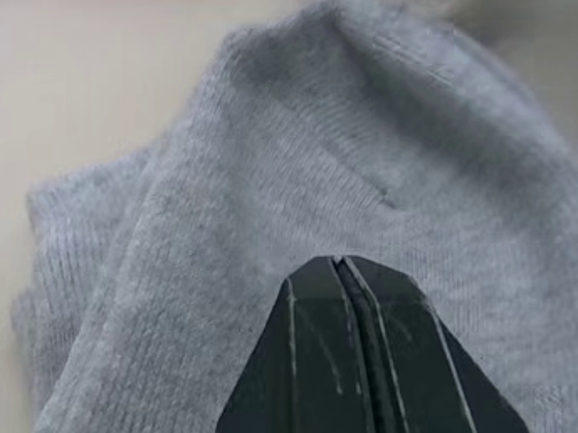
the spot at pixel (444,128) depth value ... 5.2 in
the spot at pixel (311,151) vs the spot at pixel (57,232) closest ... the spot at pixel (57,232)
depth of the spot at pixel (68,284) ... 4.0 in
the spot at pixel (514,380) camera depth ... 3.8 in
